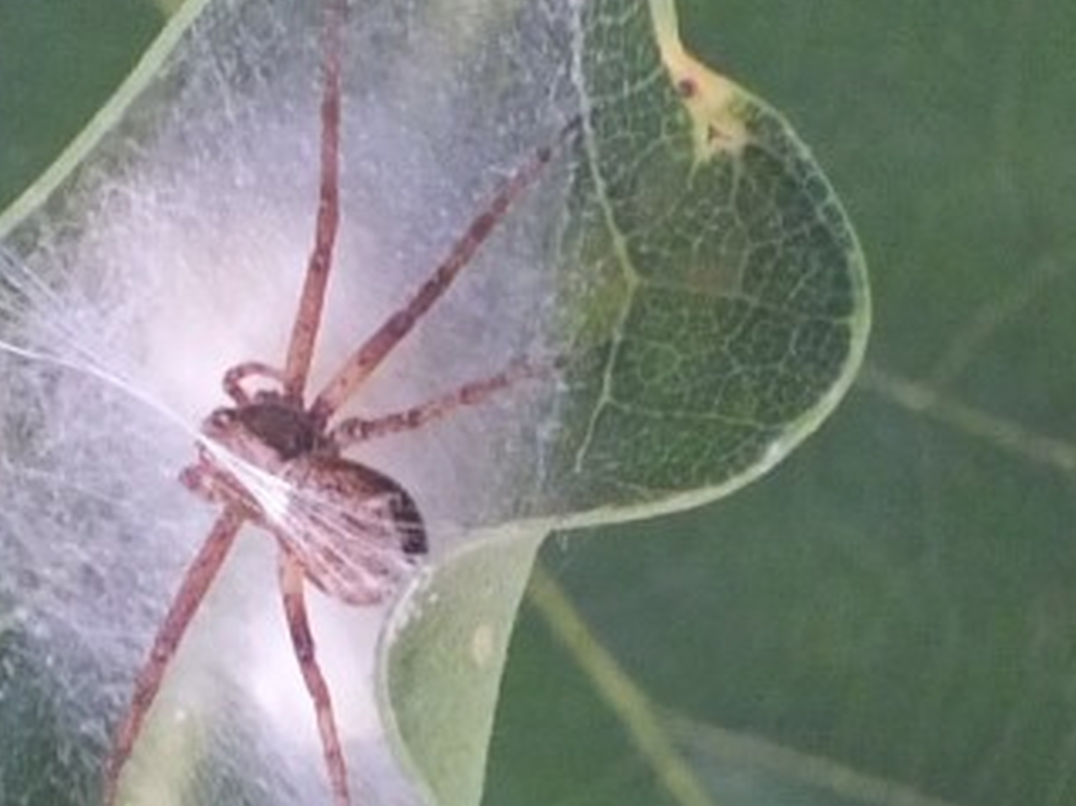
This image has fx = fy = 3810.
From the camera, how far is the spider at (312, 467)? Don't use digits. Fifteen centimetres.
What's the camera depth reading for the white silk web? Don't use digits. Thirteen centimetres.
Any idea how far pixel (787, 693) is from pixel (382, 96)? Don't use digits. Three centimetres.
